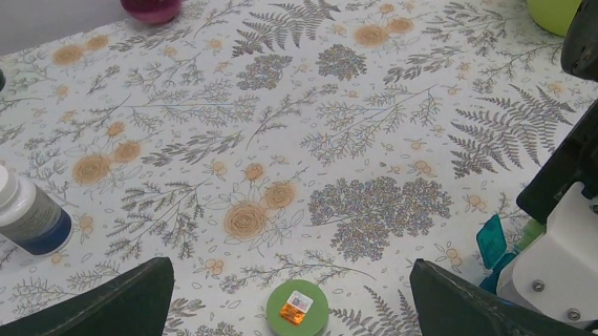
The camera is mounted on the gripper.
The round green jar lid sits one hundred seventy-nine millimetres from the gripper's fingertips.
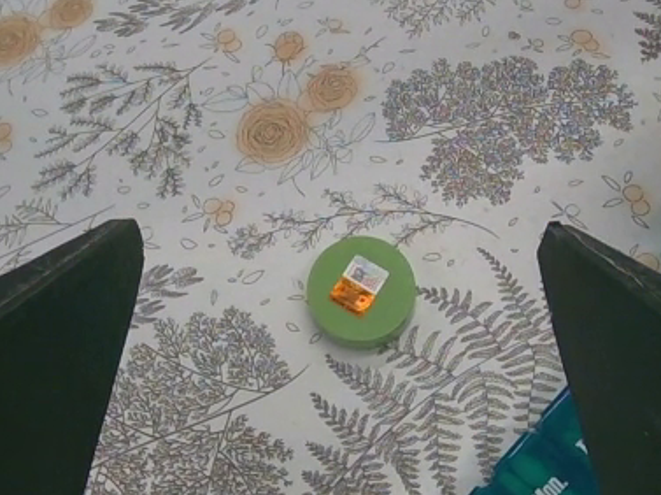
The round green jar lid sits one hundred sixty-four millimetres from the gripper's fingertips.
